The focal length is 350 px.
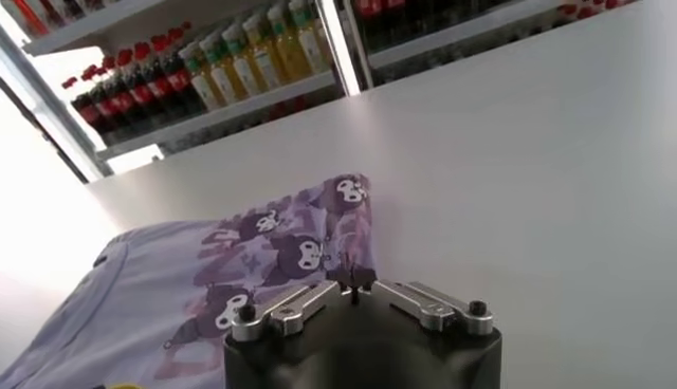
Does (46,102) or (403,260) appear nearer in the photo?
(403,260)

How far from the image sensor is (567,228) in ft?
0.740

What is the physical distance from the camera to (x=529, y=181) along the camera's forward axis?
27.2cm

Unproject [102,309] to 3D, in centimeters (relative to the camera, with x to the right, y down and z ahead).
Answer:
(-20.7, 9.5, 30.0)

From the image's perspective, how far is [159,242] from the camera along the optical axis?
35.4cm

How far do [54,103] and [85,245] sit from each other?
6.141ft

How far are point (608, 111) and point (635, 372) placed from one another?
0.241 metres

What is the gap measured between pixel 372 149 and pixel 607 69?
0.258 meters

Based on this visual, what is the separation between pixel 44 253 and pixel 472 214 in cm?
54.5

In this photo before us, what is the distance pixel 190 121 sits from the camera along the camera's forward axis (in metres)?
1.121

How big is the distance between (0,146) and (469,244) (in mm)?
2721

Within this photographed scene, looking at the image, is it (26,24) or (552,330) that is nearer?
(552,330)

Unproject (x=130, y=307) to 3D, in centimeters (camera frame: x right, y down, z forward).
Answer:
(-17.7, 9.1, 29.2)

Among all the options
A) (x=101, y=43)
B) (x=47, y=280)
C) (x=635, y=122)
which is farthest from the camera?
(x=101, y=43)

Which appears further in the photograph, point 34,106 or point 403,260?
point 34,106

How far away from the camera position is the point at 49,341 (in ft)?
0.949

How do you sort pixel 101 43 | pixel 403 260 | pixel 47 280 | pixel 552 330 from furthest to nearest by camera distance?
pixel 101 43, pixel 47 280, pixel 403 260, pixel 552 330

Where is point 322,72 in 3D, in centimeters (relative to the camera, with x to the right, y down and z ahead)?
(-5.8, -36.7, 101.8)

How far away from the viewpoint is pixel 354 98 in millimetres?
542

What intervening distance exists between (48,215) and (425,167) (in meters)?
0.638

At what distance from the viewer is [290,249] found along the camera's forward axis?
0.279 m

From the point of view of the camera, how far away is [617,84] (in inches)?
13.27

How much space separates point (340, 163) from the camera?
1.287 ft
